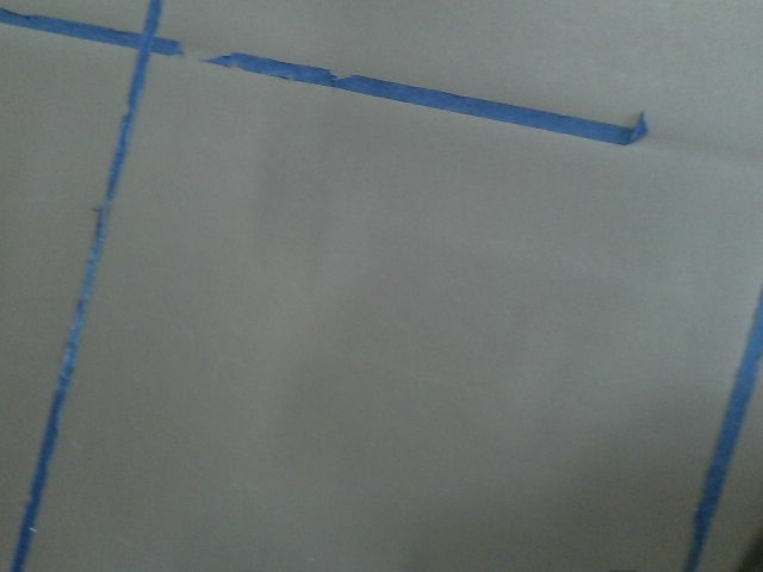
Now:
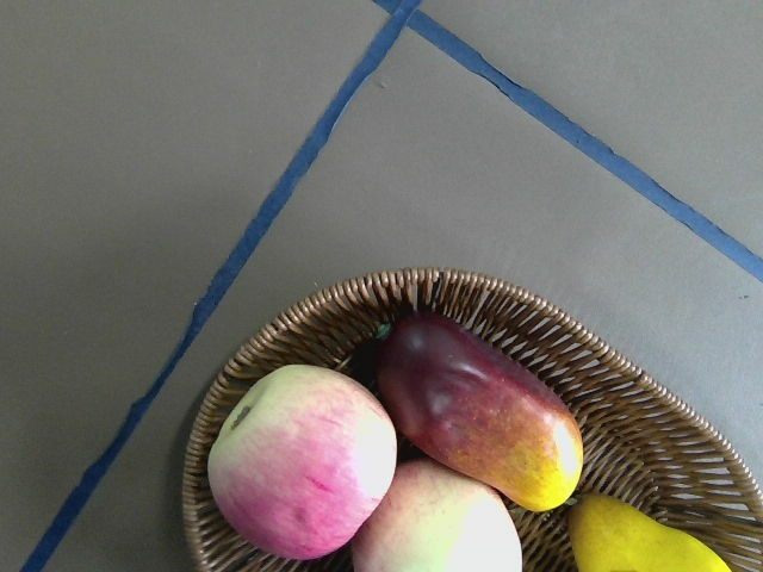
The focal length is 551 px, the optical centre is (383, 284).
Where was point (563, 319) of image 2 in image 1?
out of view
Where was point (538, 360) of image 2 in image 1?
out of view
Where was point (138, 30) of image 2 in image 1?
[558, 283]
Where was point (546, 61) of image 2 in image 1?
out of view
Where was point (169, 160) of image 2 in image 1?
[621, 387]
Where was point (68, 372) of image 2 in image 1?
out of view
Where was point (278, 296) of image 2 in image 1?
out of view
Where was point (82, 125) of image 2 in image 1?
[532, 381]
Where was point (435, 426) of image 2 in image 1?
out of view
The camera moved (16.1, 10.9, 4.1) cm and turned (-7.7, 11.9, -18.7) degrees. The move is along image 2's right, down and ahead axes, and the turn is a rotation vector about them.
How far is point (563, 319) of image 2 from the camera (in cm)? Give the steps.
In image 1: out of view, so can't triangulate
Depth: about 25.8 cm
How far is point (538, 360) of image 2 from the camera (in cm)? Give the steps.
In image 1: out of view, so can't triangulate
Depth: about 29.0 cm
